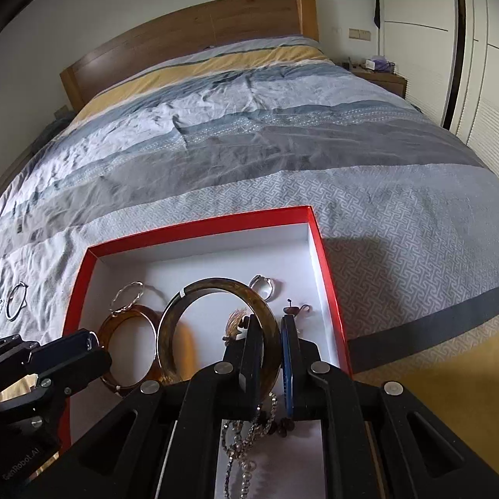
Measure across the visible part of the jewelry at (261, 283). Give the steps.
Actual size ≈ 1.9 cm
Edge pixels: (254, 276), (272, 294)
Size in pixels = √((272 − 254)² + (294 − 276)²) = 25 px
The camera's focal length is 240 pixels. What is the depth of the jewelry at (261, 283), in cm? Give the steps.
Distance = focal length × actual size / size in pixels = 240 × 1.9 / 25 = 18.2 cm
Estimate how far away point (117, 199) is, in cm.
27.4
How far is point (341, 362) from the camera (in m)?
0.112
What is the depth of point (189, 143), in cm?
33.8
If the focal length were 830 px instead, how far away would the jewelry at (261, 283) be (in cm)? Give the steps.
Distance = focal length × actual size / size in pixels = 830 × 1.9 / 25 = 63.1 cm
